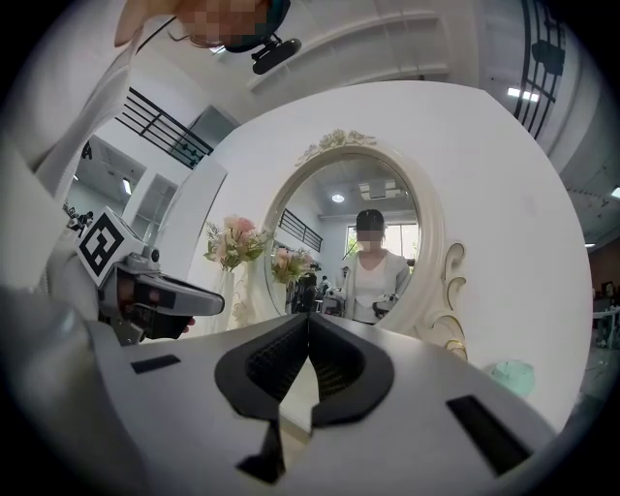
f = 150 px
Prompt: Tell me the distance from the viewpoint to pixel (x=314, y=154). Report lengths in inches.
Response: 19 in.

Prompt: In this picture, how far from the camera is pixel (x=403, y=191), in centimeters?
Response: 33 cm.

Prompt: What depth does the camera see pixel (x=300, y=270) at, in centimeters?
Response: 54 cm.

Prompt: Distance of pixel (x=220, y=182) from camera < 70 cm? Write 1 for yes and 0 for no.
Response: 0

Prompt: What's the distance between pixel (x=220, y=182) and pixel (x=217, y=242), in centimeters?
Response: 110 cm.

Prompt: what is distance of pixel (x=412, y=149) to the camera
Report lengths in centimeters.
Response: 34 cm.

